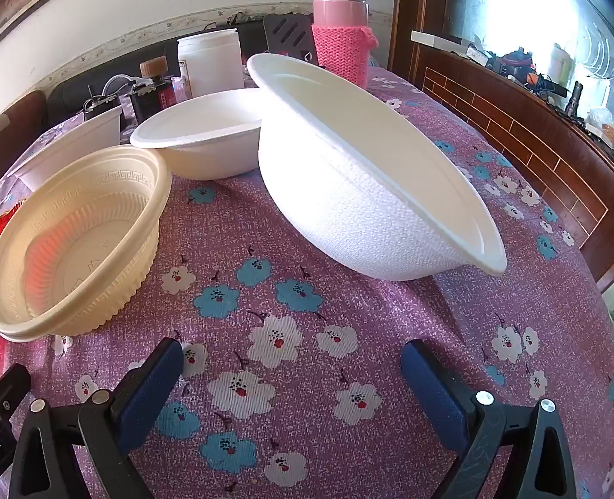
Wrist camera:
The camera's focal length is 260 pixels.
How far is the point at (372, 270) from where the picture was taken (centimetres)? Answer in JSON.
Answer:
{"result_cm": 10.6}
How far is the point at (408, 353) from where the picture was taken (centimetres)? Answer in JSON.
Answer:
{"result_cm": 10.2}
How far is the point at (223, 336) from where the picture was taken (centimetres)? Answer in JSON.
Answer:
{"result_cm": 11.4}
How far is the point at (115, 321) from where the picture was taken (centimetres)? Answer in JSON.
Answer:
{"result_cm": 11.2}
